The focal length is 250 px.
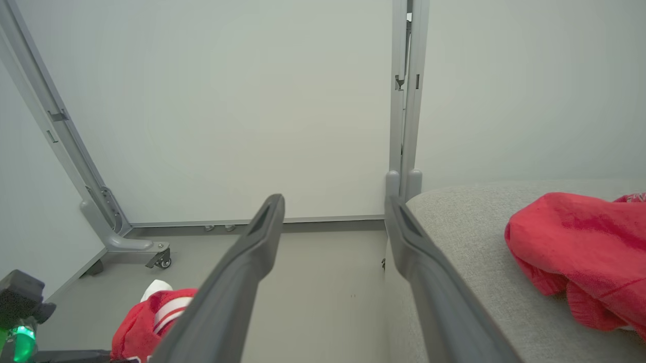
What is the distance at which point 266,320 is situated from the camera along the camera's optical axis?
60.7cm

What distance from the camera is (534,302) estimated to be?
21.9 centimetres

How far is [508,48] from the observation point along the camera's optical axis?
1.854 ft

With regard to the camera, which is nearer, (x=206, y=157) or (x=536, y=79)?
(x=536, y=79)

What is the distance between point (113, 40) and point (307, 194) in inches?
25.68

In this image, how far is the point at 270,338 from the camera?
0.568 metres

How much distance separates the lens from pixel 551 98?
60.2cm

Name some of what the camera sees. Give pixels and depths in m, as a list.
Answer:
- plain garment (577, 243): 0.185 m

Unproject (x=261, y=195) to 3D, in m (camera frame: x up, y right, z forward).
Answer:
(-0.046, -0.196, 0.801)

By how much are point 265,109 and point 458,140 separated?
1.727ft

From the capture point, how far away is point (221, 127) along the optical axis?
708mm

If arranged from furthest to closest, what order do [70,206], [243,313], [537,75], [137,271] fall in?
[137,271] > [70,206] > [537,75] > [243,313]

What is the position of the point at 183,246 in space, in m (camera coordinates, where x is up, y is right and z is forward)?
(-0.230, -0.490, 0.880)

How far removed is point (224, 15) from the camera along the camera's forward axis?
22.73 inches

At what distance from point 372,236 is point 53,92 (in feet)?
3.392

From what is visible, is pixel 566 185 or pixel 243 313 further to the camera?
pixel 566 185

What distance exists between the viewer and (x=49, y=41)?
622 mm

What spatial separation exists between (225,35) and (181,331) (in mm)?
695
